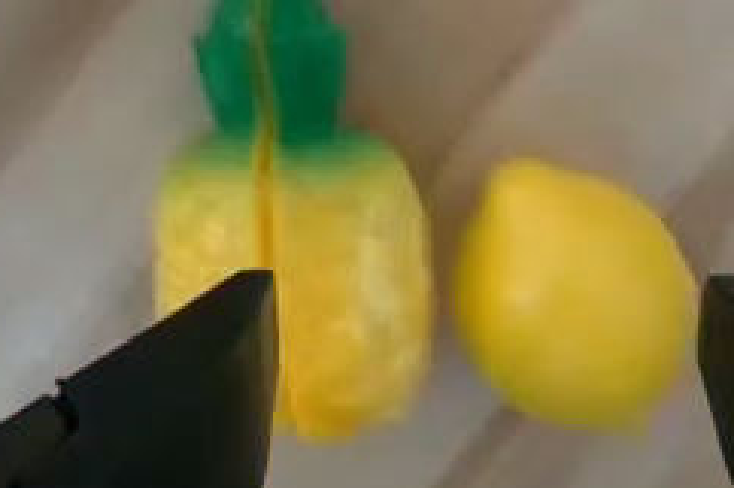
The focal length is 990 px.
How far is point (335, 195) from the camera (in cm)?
18.9
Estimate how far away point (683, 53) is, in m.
0.256
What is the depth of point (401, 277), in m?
0.196
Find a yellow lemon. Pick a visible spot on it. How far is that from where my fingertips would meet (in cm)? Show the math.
Where the fingertips would meet: pixel (492, 316), depth ≈ 11.0 cm
Yellow lemon: pixel (571, 289), depth ≈ 20.2 cm
Forward = object depth − fingertip depth = 20.2 − 11.0 = 9.2 cm
Right of the fingertips ≈ 2.5 cm
Down from the fingertips ≈ 1.1 cm
Straight-line distance = √(forward² + right² + down²) = √(9.2² + 2.5² + 1.1²) = 9.6 cm
